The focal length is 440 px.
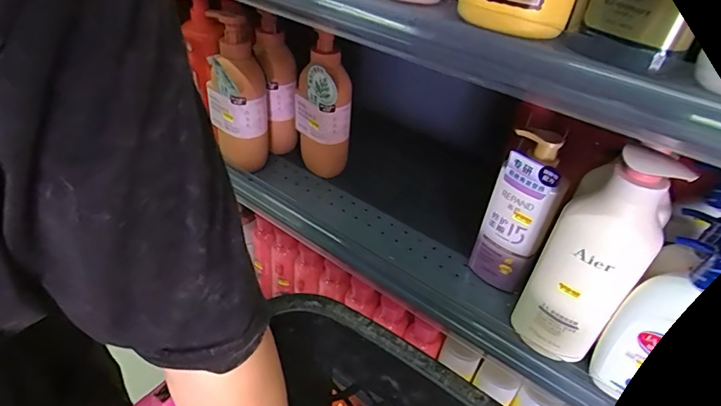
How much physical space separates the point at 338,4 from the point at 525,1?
18.5 centimetres

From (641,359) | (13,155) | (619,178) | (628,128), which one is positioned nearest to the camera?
(13,155)

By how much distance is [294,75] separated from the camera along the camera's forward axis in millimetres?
695

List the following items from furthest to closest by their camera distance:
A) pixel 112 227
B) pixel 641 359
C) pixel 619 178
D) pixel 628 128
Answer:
pixel 641 359 > pixel 619 178 > pixel 628 128 > pixel 112 227

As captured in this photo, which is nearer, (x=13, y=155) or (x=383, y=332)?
(x=13, y=155)

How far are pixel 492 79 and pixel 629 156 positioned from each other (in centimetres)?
14.0

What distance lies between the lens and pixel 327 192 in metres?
0.72

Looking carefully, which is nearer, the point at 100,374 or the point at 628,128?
the point at 628,128

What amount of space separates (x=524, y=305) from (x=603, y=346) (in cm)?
8.6

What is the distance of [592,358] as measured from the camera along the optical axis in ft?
1.57

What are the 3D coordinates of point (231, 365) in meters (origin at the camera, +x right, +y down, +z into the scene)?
(-0.078, 0.099, 0.268)

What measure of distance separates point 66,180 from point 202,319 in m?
0.11

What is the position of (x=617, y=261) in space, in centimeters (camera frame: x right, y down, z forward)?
(24.0, 5.5, 41.3)

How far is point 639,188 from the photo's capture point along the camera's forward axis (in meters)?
0.38

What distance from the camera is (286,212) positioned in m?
0.69

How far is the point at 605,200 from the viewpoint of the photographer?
1.307 ft

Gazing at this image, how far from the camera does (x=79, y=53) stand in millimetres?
151

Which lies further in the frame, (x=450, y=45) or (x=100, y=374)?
(x=100, y=374)

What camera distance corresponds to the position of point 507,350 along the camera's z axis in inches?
21.03

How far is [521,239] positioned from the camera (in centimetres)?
53.1

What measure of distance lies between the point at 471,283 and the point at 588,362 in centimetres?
16.4

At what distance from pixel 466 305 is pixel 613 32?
1.174 ft

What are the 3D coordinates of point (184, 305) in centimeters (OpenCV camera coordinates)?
(-9.5, 5.5, 23.8)
